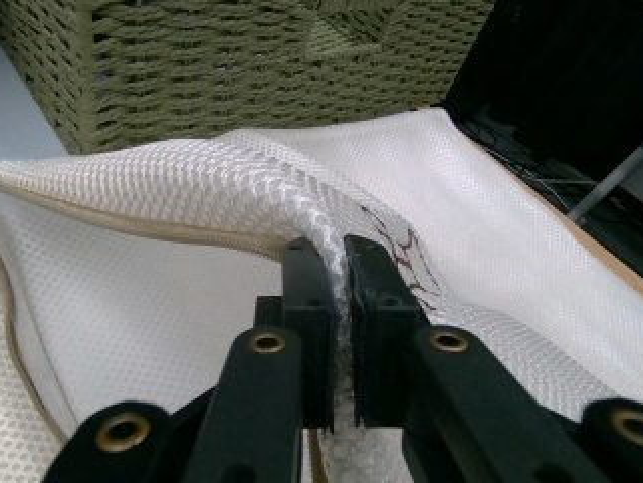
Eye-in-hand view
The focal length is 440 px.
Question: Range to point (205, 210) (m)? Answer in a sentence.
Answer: The camera is separated from point (205, 210) by 0.130 m.

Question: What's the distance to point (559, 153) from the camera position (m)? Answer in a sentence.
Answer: In camera coordinates, point (559, 153) has a depth of 1.816 m.

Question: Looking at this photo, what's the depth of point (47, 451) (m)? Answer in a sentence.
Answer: Seen from the camera, point (47, 451) lies at a depth of 0.166 m.

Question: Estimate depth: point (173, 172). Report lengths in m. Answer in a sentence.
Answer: Along the camera's viewing axis, point (173, 172) is 0.130 m out.

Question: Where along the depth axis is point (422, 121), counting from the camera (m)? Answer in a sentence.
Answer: The distance between the camera and point (422, 121) comes out to 0.416 m.

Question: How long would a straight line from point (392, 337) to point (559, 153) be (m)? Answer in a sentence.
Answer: The segment joining point (392, 337) and point (559, 153) has a length of 2.011 m.

